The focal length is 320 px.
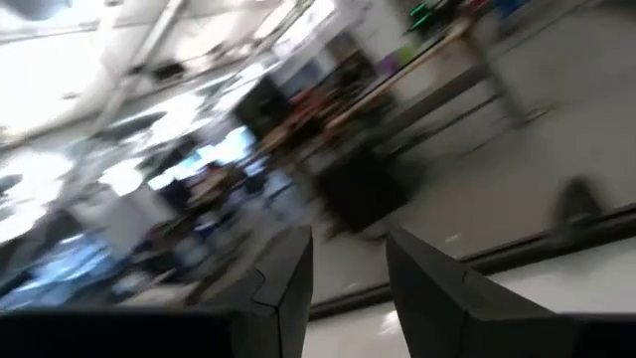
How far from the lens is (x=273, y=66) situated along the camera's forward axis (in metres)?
3.575

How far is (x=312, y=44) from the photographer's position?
3437mm

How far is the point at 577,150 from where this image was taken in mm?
1520

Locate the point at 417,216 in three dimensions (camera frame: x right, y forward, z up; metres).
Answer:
(0.604, 2.014, -0.223)

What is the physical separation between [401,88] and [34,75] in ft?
9.780

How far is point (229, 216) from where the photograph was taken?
12.701 feet

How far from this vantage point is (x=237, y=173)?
3.817 meters

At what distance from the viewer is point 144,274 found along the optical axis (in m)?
3.296

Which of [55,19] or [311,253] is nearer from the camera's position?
[311,253]

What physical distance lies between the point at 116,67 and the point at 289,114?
6.231 feet

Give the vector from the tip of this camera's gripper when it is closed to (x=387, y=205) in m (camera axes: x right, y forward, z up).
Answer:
(0.468, 2.232, -0.162)

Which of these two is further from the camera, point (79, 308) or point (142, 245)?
point (142, 245)

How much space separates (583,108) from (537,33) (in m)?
1.728

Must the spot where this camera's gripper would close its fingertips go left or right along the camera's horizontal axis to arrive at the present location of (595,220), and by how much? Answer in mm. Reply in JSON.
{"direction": "right", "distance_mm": 217}

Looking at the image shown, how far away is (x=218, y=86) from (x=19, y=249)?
105.98 inches

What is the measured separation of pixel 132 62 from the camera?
3.109 m

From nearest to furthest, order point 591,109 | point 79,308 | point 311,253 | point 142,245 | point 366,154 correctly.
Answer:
point 79,308, point 311,253, point 591,109, point 366,154, point 142,245

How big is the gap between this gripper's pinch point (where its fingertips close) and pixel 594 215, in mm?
272

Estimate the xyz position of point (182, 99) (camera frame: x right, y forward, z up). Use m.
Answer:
(-1.558, 3.625, 0.904)

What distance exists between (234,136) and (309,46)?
1.332 m

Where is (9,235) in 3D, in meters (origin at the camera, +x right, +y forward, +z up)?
(-3.254, 3.350, -0.572)

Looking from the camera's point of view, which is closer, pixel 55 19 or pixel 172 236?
pixel 55 19

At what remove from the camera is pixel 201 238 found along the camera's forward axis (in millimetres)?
3775

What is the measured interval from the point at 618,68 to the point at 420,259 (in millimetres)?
2501

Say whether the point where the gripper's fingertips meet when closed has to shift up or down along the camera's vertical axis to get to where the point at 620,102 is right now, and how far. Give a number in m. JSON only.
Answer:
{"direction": "up", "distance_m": 0.399}

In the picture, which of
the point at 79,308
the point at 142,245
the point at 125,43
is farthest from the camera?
the point at 142,245

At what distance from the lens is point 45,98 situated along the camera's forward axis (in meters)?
2.860
